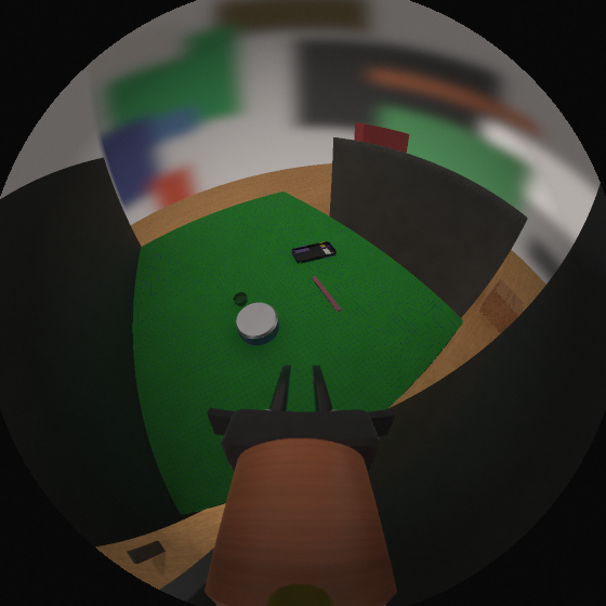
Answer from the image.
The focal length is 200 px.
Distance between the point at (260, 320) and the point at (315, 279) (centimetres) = 17.9 centimetres
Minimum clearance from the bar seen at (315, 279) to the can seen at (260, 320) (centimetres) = 12.0 centimetres
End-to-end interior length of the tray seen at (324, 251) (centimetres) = 11.2 centimetres
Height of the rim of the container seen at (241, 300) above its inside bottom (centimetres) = 1.0 centimetres
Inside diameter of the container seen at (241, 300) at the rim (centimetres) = 3.0 centimetres
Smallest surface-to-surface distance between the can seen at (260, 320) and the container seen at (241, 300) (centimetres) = 3.0 centimetres
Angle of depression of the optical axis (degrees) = 51 deg
